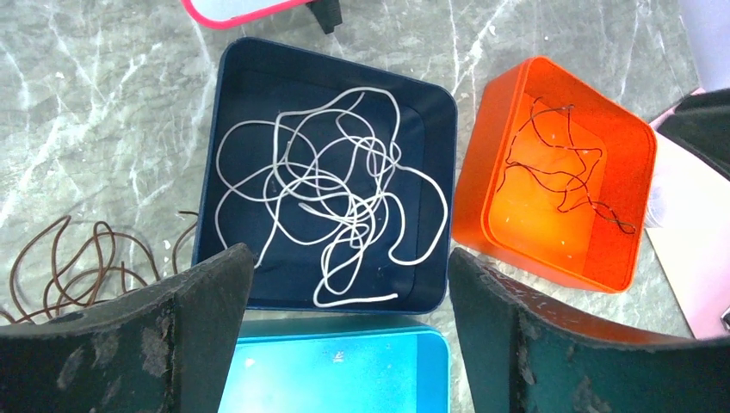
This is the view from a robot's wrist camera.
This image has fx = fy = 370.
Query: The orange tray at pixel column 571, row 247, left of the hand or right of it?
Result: Should be right.
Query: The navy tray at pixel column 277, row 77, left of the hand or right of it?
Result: Should be left.
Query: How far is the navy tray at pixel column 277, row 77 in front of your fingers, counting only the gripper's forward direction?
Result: It's 0.199m.
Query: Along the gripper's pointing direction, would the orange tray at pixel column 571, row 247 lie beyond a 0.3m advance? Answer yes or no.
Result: No.
